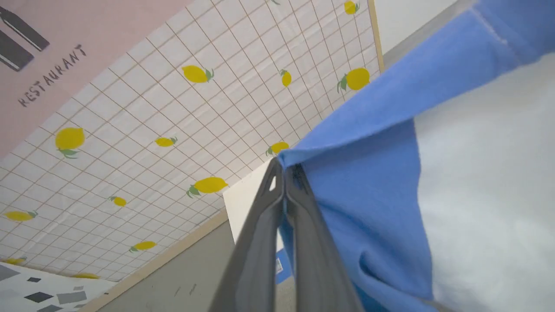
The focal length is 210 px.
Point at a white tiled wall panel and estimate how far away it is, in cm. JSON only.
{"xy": [173, 108], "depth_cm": 52.4}
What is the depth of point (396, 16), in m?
0.82
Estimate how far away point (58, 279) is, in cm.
68.4
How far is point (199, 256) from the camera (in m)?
0.83
